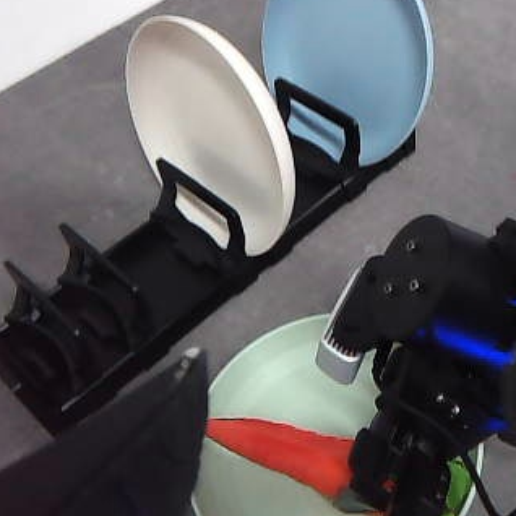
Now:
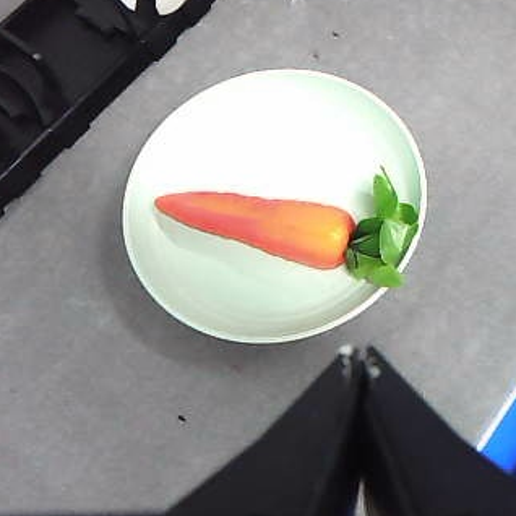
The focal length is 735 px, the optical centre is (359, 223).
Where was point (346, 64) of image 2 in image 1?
hidden
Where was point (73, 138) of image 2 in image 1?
[153, 361]
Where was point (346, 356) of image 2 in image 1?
on the gripper
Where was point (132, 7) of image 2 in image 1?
[224, 246]
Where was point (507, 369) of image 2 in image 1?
out of view
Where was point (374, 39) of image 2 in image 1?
hidden
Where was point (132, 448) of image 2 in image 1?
out of view
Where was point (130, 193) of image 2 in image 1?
hidden
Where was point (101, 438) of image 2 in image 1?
out of view
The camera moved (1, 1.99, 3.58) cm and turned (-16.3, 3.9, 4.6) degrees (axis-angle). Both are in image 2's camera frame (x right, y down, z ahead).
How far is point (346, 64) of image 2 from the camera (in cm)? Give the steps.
Same point in image 1: hidden, so can't triangulate
Depth by eye ≈ 55.8 cm
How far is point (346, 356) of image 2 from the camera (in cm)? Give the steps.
Same point in image 1: it moves with the camera, so can't triangulate
Depth by eye ≈ 12.6 cm
